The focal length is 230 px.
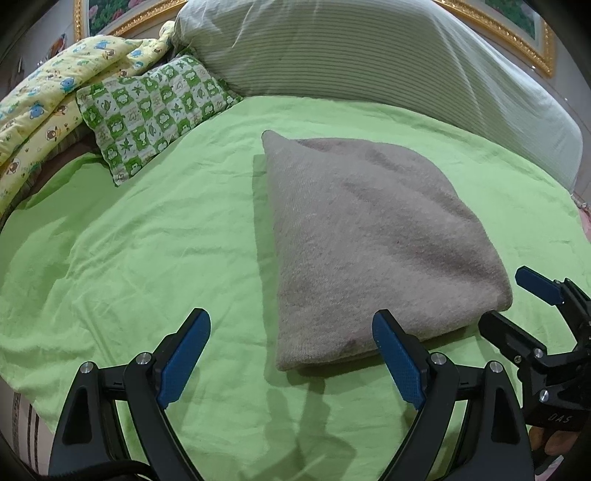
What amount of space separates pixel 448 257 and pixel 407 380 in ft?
0.461

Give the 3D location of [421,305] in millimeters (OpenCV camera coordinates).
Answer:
(97, 46, 151)

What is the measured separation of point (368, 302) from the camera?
152mm

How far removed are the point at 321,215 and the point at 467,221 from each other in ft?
0.489

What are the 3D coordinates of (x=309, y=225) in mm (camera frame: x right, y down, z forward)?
(13, -15, 186)

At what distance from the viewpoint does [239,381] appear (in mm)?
152

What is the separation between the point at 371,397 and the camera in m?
0.138

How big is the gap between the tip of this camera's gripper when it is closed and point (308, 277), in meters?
0.037

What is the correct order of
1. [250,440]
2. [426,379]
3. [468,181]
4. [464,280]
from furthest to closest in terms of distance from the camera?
[468,181]
[464,280]
[250,440]
[426,379]

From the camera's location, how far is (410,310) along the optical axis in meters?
0.148

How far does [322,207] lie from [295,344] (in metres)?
0.112

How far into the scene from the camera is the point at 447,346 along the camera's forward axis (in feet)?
0.535

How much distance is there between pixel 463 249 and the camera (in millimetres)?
165

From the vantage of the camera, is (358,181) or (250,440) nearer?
(250,440)

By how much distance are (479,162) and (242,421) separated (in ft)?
2.016

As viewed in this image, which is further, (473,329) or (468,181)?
(468,181)

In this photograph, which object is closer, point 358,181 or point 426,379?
point 426,379

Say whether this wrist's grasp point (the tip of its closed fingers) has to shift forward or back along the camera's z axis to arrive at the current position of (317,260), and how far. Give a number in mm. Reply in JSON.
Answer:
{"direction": "forward", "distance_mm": 38}

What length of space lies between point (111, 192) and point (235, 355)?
0.368 meters

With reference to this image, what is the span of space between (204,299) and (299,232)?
11.0 cm

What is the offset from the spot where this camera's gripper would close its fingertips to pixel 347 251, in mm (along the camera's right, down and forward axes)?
(41, -30, 42)

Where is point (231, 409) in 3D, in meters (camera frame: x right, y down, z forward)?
(-0.046, 0.124, 0.136)

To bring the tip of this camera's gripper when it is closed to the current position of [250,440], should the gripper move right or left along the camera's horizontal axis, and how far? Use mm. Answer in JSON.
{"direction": "left", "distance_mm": 31}

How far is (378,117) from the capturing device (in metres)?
0.420

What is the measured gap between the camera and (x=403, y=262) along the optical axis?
173mm

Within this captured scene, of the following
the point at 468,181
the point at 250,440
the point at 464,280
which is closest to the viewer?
the point at 250,440

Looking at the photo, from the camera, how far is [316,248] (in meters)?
0.174
